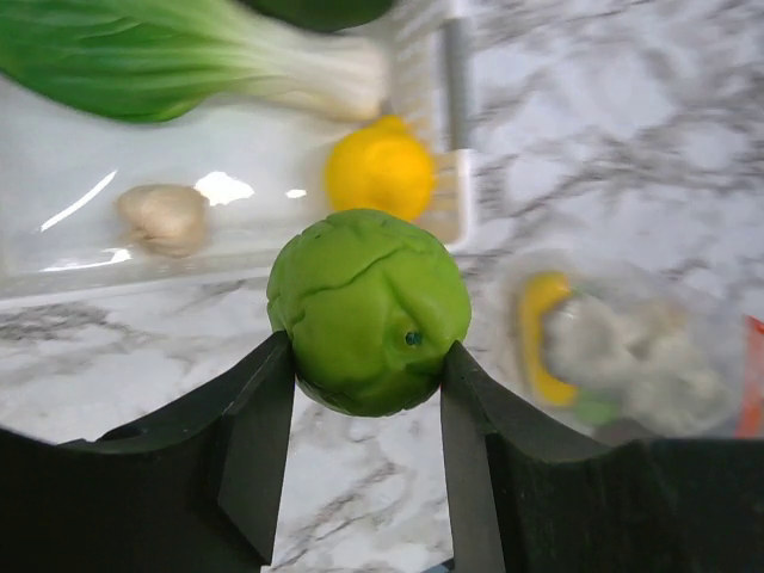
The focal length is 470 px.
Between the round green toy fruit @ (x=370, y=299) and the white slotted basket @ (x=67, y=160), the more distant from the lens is the white slotted basket.
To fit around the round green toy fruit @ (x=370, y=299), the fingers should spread 2.1 in.
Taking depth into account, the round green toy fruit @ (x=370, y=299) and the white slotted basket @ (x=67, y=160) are 10.4 in apart.
